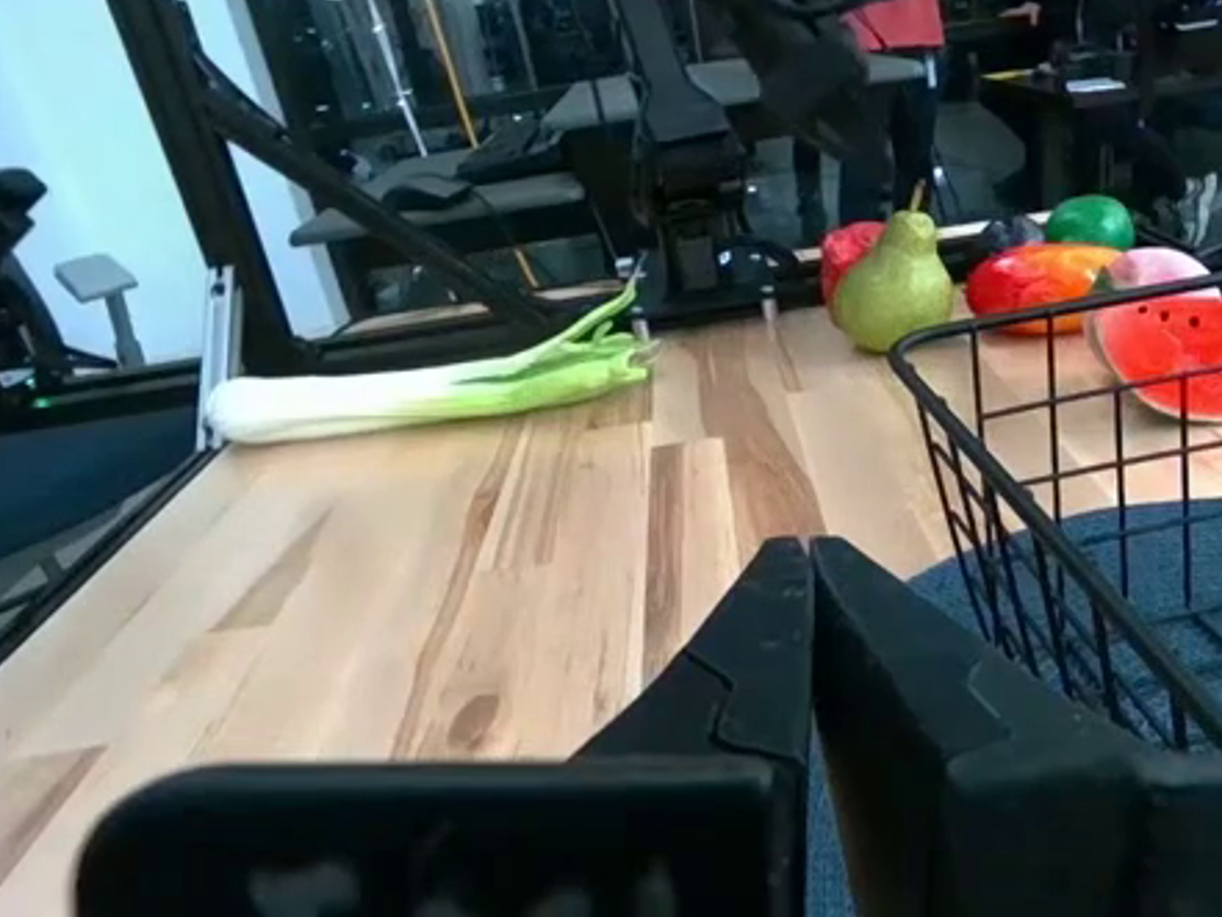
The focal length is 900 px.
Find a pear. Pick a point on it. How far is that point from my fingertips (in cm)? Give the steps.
Where the fingertips would meet: pixel (819, 571), depth ≈ 10.9 cm
Pear: pixel (896, 292), depth ≈ 59.9 cm
Forward = object depth - fingertip depth = 59.9 - 10.9 = 49.0 cm
Right of the fingertips ≈ 9.9 cm
Down from the fingertips ≈ -10.2 cm
Straight-line distance = √(forward² + right² + down²) = √(49.0² + 9.9² + (-10.2)²) = 51.0 cm
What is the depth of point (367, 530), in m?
0.498
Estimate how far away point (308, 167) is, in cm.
68.0
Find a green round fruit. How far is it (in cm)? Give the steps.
Location: (1087, 223)
Edges: (1052, 216), (1132, 225)
Apparent size = √((1132 - 1052)² + (225 - 216)²) = 81 px
True size ≈ 5.9 cm
Depth = focal length · true size / apparent size = 900 · 5.9 / 81 = 65.6 cm
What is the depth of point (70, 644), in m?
0.433
